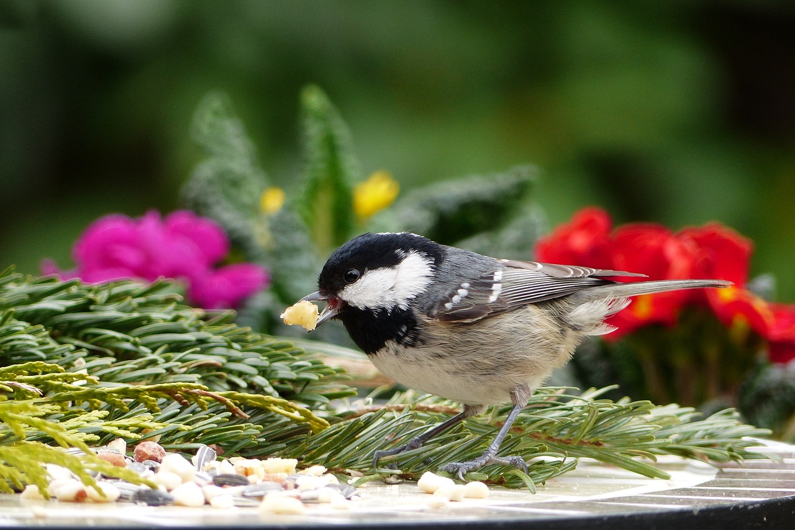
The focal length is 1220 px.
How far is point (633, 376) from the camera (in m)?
0.395
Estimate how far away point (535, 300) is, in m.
0.314
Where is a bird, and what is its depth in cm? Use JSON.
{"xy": [471, 322], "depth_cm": 30.0}
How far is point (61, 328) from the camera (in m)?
0.287
